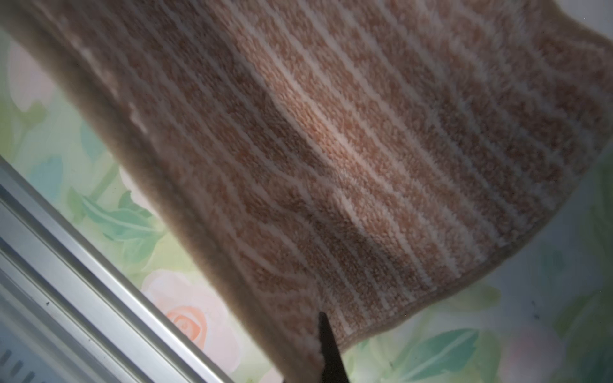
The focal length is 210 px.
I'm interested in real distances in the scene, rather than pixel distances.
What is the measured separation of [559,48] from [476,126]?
45mm

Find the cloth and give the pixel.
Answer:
(364,148)

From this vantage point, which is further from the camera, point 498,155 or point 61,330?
point 61,330

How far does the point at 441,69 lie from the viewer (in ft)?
0.33

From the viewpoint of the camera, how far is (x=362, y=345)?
0.432 ft

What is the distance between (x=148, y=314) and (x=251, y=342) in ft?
0.24

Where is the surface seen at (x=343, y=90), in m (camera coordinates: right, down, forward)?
(0.017, -0.048, 0.104)

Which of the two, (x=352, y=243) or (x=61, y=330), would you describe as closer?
(x=352, y=243)

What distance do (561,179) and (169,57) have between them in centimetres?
20.4

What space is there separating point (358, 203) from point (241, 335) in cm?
11.1

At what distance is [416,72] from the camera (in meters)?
0.10

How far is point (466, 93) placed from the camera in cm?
10.2

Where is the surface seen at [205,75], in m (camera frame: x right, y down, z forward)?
(-0.051, -0.057, 0.108)

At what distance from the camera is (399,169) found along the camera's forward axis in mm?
108

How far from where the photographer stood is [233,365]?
0.14 metres

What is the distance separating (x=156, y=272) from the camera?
5.50 inches

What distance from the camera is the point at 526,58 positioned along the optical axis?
0.10m
